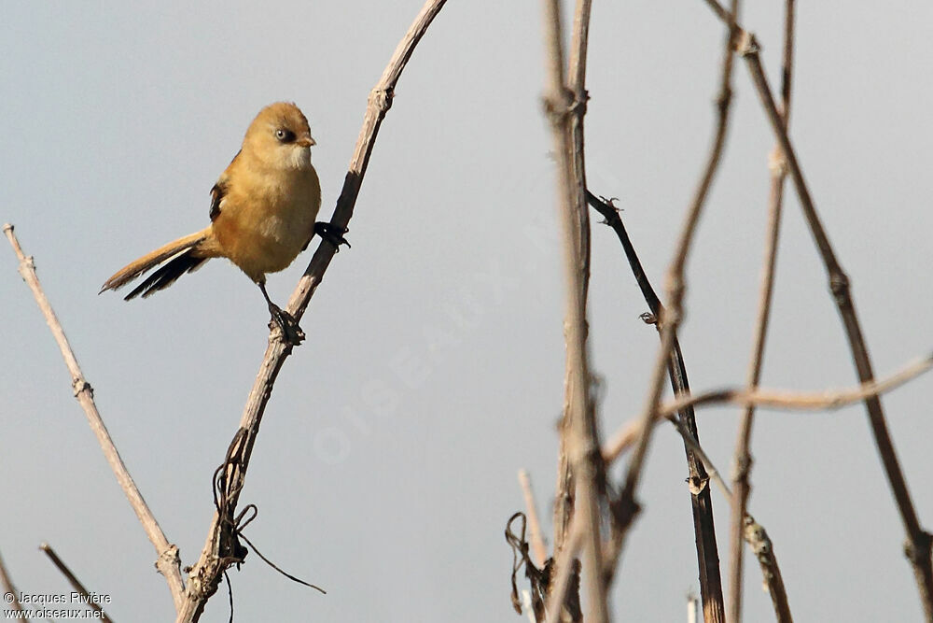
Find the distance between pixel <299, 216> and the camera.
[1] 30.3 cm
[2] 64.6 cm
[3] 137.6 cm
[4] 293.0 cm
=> 2
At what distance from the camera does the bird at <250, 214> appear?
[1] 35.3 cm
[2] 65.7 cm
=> 2
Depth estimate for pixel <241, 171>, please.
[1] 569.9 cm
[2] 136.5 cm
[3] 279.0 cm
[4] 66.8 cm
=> 4
